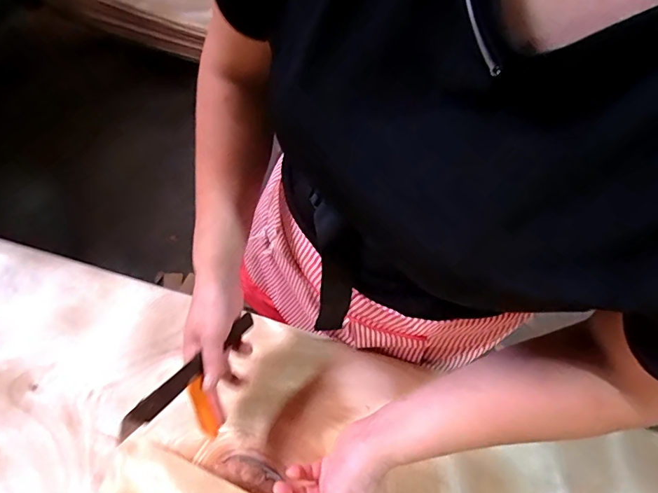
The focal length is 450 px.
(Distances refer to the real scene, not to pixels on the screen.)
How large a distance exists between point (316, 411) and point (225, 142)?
1.026ft

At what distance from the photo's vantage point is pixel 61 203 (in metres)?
1.723

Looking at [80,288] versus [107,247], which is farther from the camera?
[107,247]

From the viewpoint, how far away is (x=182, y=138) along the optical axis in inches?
81.45

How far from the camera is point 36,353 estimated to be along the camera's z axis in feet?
1.654

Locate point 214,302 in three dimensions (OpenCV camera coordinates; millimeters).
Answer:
(-110, 54, 419)

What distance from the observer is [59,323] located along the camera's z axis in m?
0.528

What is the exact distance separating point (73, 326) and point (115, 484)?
0.200m

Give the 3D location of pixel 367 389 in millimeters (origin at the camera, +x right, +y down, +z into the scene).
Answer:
(45, 170, 537)

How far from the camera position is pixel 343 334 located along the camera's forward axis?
1.763 ft

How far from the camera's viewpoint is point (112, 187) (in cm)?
187.8

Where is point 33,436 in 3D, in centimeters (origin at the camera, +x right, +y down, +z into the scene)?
(-31.9, 20.5, 46.0)

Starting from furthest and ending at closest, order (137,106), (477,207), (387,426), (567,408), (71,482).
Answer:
(137,106) → (71,482) → (387,426) → (567,408) → (477,207)

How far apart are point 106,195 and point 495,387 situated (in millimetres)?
1881

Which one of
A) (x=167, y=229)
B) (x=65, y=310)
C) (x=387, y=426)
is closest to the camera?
(x=387, y=426)

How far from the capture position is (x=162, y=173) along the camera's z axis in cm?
205.8

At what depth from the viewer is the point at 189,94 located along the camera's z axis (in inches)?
78.82

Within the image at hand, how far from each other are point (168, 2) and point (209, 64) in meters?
1.259

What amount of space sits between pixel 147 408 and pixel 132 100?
1772 mm

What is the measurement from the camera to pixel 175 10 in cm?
141.3

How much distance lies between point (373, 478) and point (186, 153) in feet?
6.502

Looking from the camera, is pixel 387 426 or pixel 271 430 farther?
pixel 271 430

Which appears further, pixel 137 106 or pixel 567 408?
pixel 137 106
